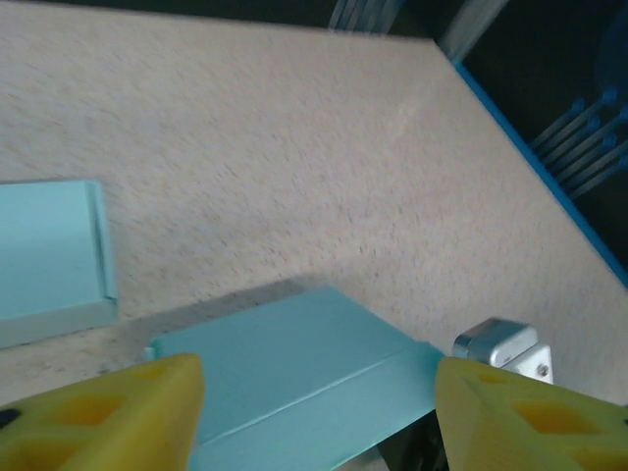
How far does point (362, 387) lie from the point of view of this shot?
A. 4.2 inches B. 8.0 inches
B
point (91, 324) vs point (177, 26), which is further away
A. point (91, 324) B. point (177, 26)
B
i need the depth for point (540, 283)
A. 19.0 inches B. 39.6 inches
A
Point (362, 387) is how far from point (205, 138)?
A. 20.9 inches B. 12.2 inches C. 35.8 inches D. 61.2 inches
B
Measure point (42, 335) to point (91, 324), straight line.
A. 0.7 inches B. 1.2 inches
B
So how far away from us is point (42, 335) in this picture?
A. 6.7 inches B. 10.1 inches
B
